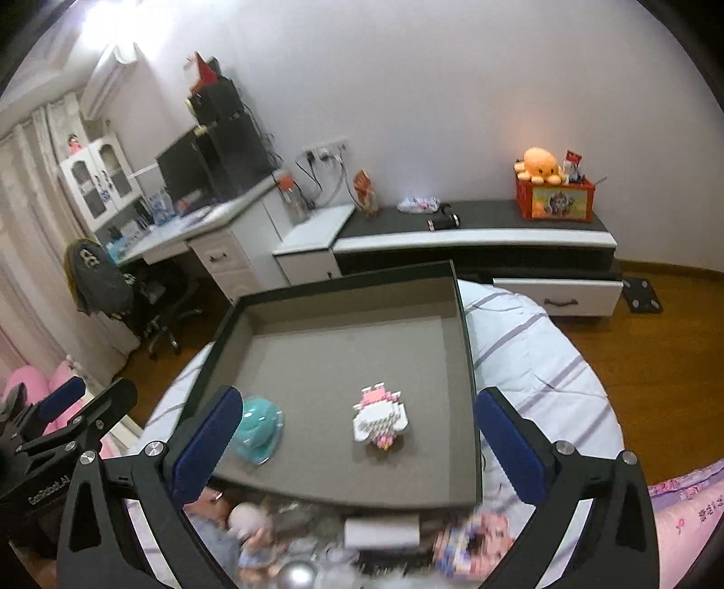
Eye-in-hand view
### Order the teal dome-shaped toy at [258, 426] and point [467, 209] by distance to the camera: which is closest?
the teal dome-shaped toy at [258, 426]

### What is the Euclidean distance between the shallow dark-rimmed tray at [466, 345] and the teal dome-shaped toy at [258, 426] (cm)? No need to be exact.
20cm

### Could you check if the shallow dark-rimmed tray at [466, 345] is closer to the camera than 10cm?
no

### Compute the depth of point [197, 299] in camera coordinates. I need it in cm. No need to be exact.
209cm

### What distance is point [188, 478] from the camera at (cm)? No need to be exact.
6cm

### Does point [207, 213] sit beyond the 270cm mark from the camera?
no

